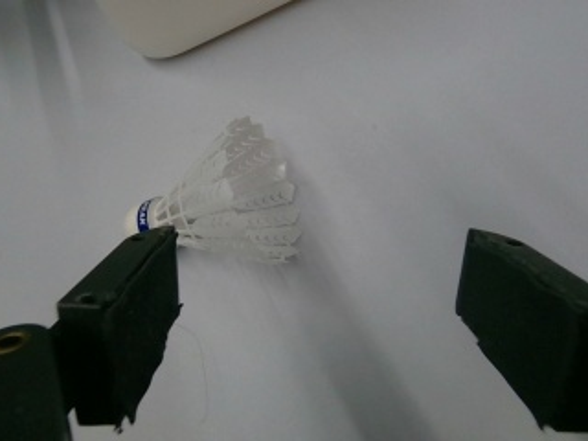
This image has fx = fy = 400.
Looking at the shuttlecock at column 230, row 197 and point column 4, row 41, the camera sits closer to the shuttlecock at column 230, row 197.
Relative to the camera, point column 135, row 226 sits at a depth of 7.0 inches.
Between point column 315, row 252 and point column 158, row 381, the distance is 3.4 inches.
